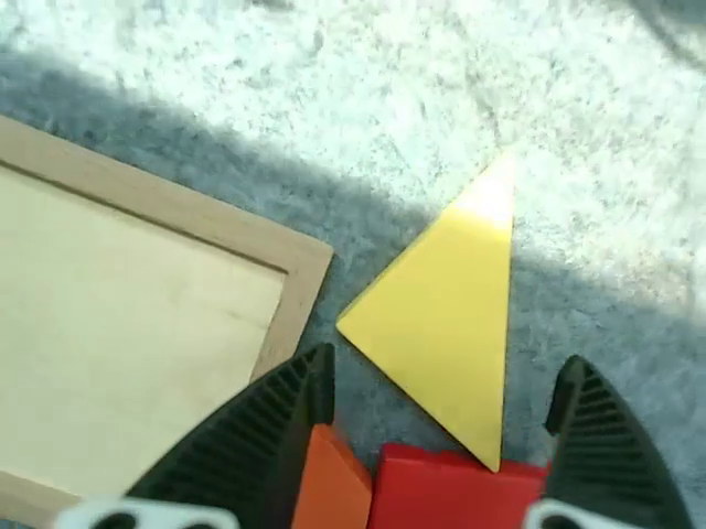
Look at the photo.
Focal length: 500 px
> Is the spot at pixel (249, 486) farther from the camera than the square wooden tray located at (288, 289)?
nope
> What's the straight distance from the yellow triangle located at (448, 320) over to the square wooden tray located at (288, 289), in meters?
about 0.045 meters
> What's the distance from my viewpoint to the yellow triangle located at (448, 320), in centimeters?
about 13.9 centimeters
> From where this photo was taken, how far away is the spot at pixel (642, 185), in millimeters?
about 137 millimeters
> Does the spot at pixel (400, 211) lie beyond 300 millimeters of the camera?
nope
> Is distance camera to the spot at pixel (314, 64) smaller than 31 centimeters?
yep
